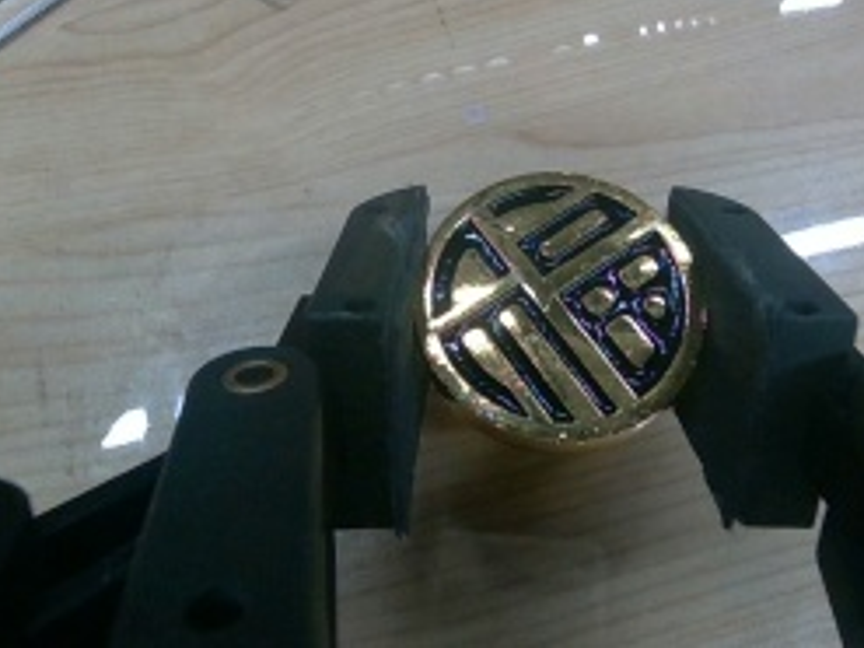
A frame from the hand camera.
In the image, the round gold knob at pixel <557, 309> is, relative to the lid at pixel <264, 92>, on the right.
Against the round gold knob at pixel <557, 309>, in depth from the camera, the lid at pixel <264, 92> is farther.
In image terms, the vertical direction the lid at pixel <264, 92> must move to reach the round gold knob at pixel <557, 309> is down.
